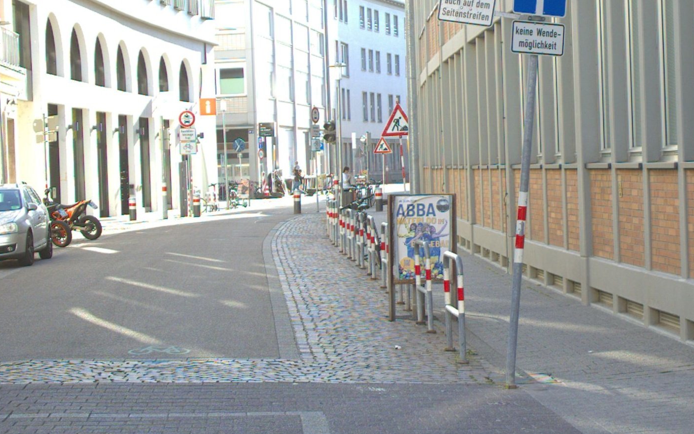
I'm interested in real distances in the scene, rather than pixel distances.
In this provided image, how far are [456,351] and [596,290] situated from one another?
362 centimetres

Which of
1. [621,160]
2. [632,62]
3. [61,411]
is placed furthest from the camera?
[621,160]

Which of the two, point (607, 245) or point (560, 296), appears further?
point (560, 296)

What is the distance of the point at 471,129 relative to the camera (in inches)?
1222

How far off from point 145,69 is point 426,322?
52.9 meters

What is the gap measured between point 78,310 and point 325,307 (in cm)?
269

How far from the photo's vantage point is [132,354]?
14196 millimetres

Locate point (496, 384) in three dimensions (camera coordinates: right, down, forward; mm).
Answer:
(1083, 1204, 12255)

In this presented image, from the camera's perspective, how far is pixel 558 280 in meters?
19.8

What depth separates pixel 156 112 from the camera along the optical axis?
7006 centimetres

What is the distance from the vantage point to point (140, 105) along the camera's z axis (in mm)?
67034

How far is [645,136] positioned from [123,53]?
50.1 metres

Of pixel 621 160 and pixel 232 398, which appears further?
pixel 621 160

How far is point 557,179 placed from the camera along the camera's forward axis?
2006 cm

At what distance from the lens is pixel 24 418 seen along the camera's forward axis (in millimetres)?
10646

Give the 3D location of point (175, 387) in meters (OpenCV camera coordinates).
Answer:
(-1.19, 1.18, 11.85)

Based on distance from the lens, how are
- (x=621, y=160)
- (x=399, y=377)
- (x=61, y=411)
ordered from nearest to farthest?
(x=61, y=411), (x=399, y=377), (x=621, y=160)

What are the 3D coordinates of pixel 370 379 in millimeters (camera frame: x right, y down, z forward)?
(169, 1190, 12496)

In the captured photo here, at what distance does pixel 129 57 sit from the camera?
6504 centimetres

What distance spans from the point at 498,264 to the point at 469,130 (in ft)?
21.5

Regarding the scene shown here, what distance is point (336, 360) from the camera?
13.9 meters

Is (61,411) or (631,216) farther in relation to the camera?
(631,216)

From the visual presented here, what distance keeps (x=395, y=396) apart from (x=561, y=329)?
4448 mm
